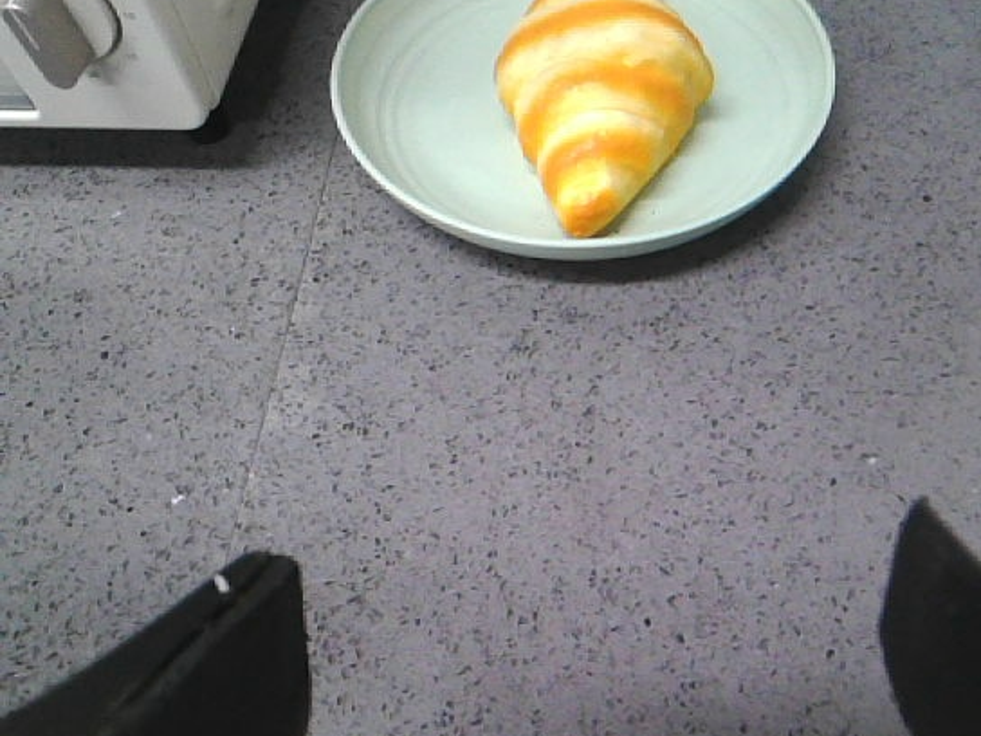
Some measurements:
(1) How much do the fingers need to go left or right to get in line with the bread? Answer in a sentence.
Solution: It's 7mm to the right.
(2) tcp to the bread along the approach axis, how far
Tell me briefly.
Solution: 240mm or so.
